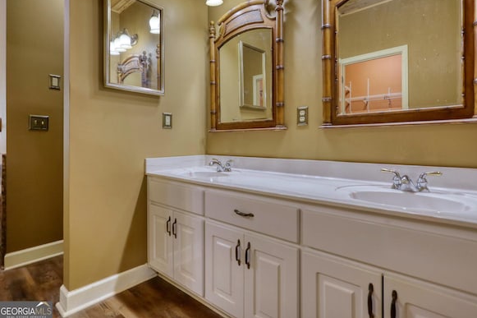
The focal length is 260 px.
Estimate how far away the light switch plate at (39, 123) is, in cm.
218.0
